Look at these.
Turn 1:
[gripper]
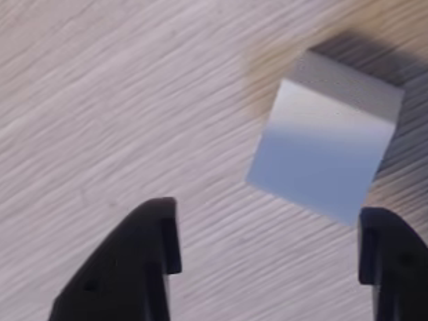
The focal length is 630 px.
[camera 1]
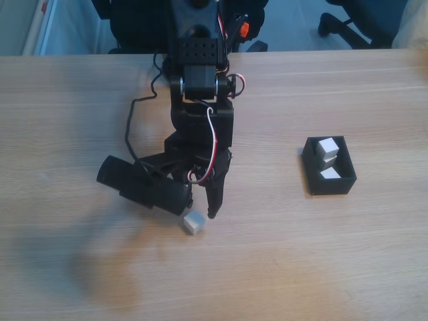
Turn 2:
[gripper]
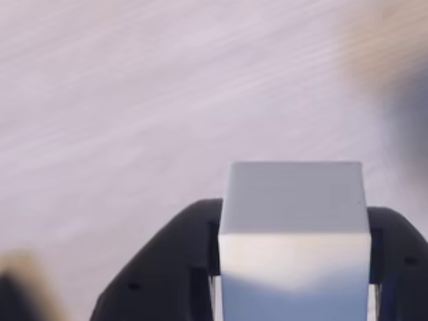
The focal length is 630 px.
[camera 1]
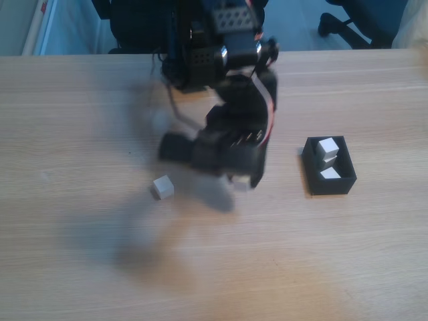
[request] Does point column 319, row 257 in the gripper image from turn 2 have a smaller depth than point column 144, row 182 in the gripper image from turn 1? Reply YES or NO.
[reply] YES
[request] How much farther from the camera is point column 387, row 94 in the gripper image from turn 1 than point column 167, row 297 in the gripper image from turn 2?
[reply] 3.3 cm
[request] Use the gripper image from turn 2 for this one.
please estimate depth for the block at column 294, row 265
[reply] About 10.7 cm
